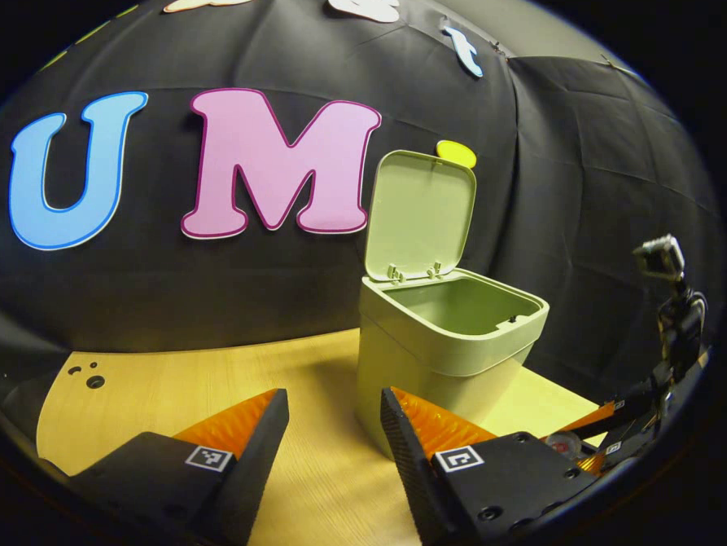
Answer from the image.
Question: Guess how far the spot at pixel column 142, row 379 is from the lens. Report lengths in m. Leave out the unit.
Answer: 0.341

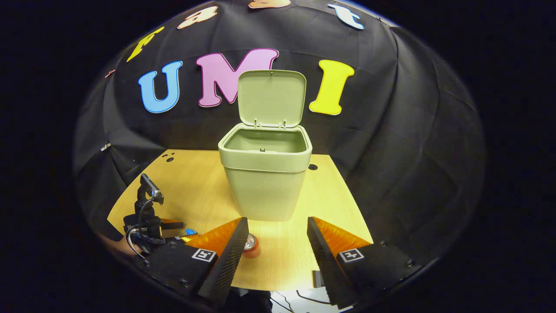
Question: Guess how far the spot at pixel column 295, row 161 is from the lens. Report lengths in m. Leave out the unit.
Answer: 0.257

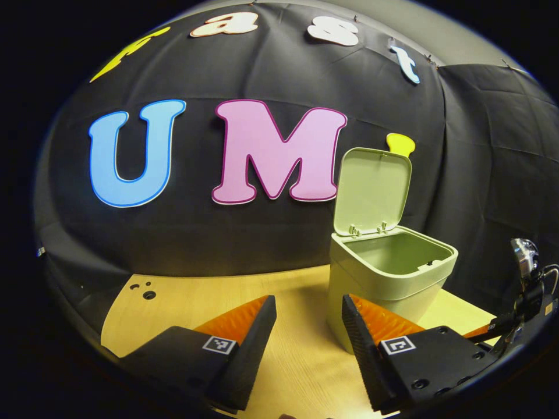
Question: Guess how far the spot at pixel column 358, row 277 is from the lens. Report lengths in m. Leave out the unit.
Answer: 0.244

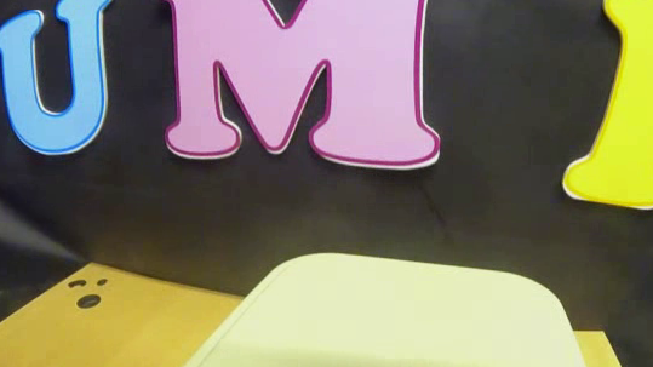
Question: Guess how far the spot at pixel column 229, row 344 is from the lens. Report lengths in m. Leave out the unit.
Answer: 0.195

